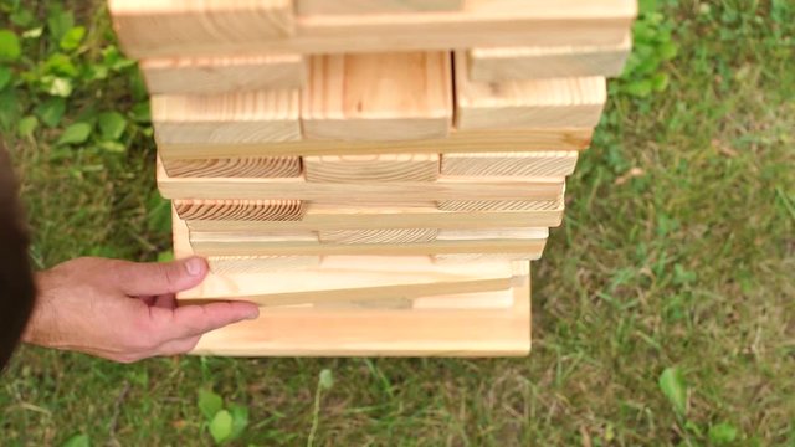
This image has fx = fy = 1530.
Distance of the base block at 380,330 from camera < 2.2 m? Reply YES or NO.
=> YES
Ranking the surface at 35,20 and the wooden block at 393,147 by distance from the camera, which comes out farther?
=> The surface at 35,20
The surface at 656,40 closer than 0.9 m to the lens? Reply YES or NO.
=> NO
